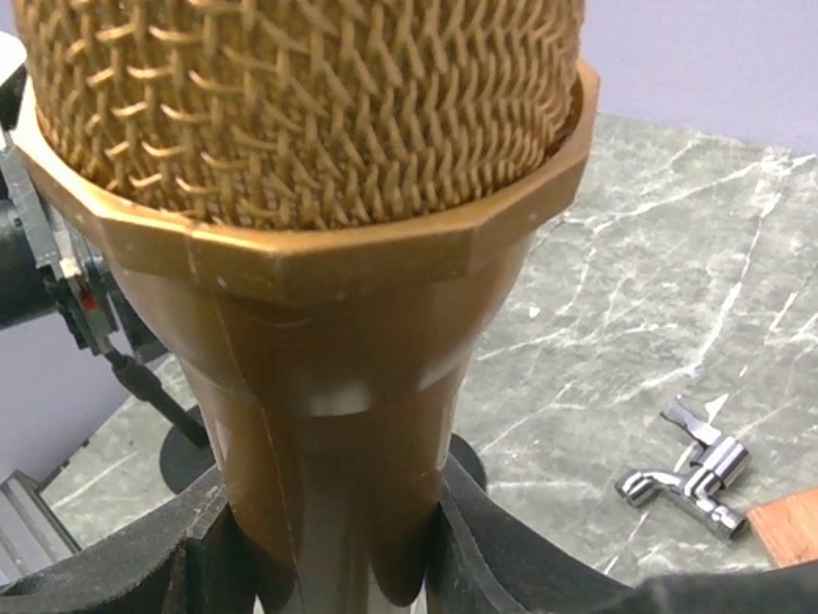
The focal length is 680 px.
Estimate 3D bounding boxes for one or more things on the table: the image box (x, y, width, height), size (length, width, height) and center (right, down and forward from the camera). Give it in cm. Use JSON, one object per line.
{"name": "chrome metal faucet", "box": [616, 398, 135, 142], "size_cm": [8.0, 7.9, 2.8], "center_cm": [20.4, 12.0, 48.3]}

